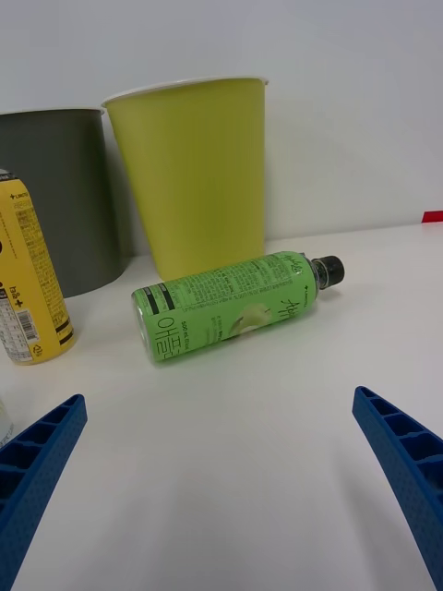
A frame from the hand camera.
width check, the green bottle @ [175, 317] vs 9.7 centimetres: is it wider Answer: no
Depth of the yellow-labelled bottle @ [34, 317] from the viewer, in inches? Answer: About 12.7 inches from the camera.
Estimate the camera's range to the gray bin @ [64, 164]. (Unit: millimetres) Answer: Close to 431 millimetres.
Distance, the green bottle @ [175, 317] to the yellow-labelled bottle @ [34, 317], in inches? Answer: Roughly 5.3 inches in a straight line.
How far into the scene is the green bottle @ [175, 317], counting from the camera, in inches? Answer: Estimated at 11.4 inches.
